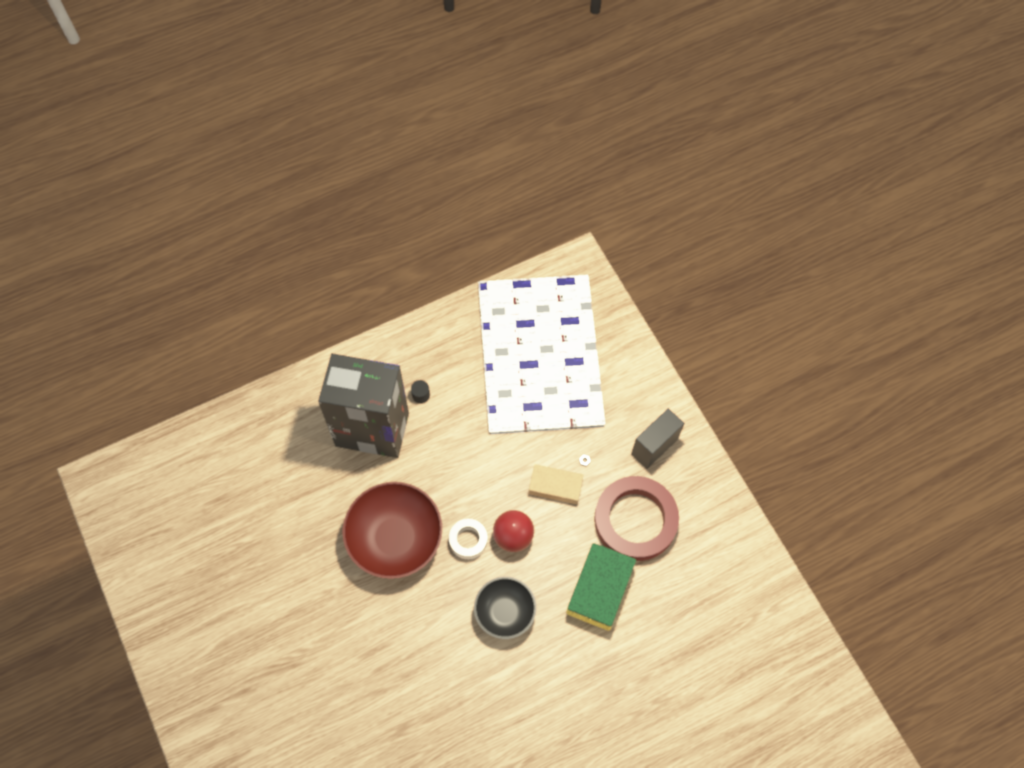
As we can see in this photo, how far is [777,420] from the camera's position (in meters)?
2.544

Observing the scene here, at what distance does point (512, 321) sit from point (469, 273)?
1.007 metres

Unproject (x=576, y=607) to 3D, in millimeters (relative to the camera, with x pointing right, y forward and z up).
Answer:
(85, 1505, -293)

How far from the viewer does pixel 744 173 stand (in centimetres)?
279.8

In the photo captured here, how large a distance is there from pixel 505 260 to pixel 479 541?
1.249 metres

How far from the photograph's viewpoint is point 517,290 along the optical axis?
171.4 centimetres

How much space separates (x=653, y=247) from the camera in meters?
2.714

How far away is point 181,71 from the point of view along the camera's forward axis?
9.515 feet

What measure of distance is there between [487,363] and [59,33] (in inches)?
75.24

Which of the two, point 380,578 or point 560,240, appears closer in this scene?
point 380,578

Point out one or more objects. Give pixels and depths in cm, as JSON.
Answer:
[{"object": "ball", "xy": [513, 530], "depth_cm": 152.2}]

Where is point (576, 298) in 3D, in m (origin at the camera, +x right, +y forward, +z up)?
(0.096, 1.710, 0.127)

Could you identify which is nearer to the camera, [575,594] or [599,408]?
[575,594]

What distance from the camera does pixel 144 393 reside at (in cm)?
255.4

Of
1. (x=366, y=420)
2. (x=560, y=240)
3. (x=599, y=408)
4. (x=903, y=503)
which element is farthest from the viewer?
(x=560, y=240)

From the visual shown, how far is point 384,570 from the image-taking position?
5.049 feet

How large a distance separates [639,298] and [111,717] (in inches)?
56.75

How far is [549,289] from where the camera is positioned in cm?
171.5
